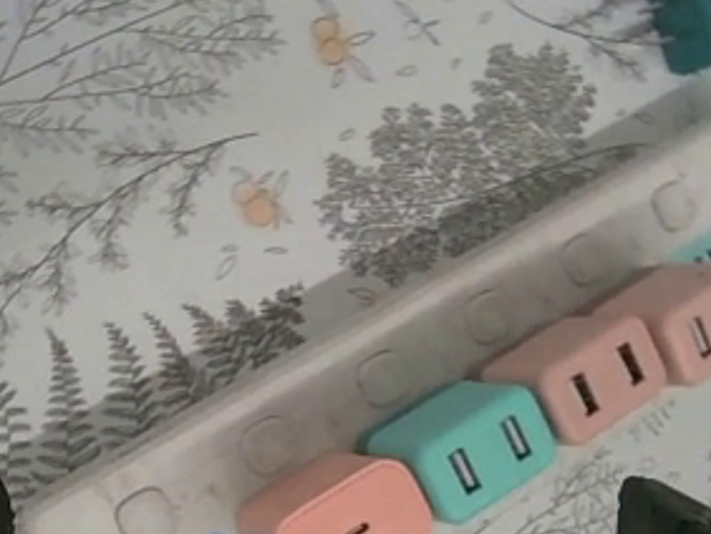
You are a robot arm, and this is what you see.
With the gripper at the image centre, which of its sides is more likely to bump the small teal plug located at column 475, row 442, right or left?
right

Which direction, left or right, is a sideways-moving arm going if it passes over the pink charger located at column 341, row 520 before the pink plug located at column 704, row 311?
right

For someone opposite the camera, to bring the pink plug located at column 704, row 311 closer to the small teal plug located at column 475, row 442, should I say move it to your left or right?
right

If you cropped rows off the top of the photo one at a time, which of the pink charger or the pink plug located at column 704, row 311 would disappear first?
the pink plug

